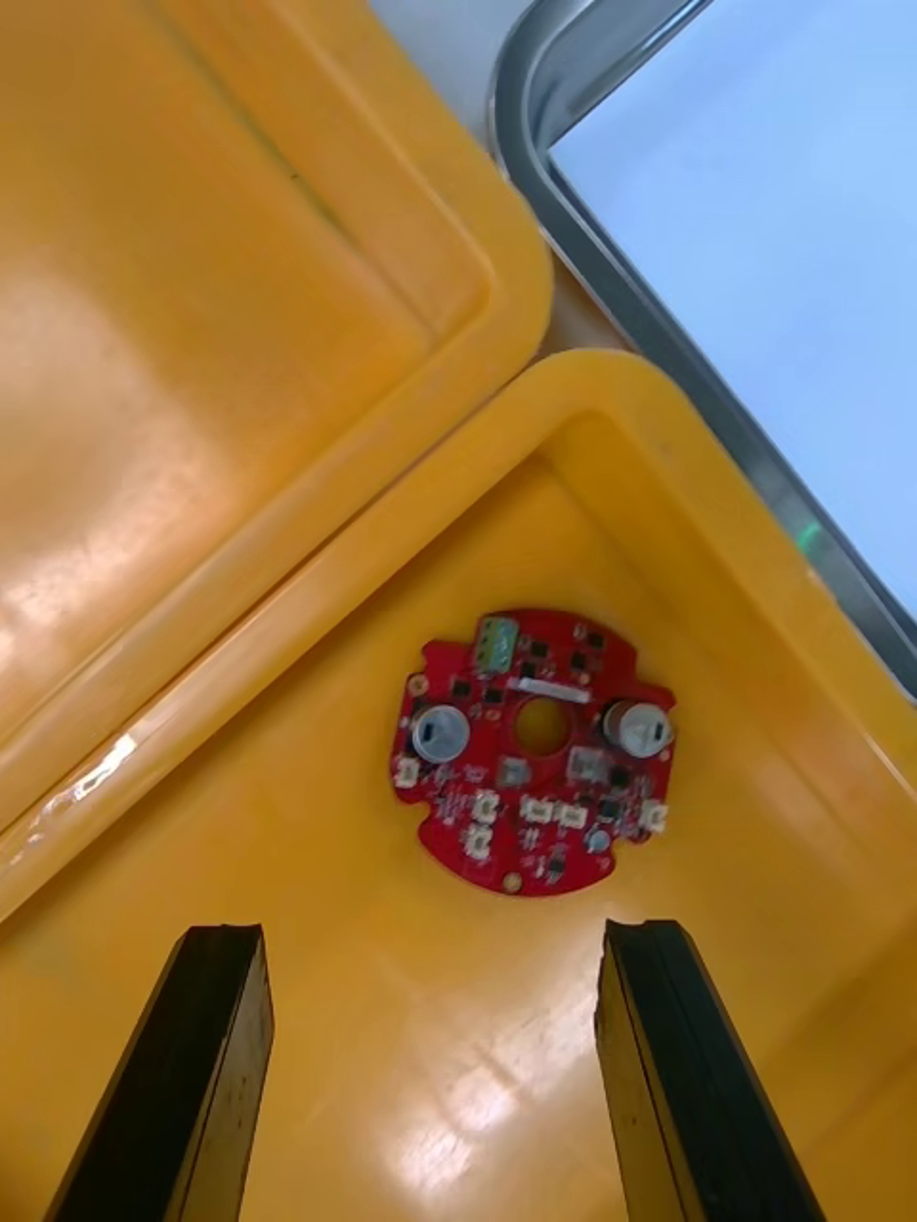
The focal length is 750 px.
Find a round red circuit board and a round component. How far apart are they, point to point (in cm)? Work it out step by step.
Round red circuit board: pixel (491, 804), depth ≈ 23.1 cm
Round component: pixel (438, 732), depth ≈ 21.9 cm
Gap in the image plane ≈ 3.0 cm
Depth gap = 23.1 − 21.9 = 1.2 cm
Total distance = √(gap in the image plane² + depth gap²) = √(3.0² + 1.2²) = 3.2 cm
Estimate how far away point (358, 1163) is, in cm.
25.6
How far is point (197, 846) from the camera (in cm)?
23.8
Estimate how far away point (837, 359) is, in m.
0.24
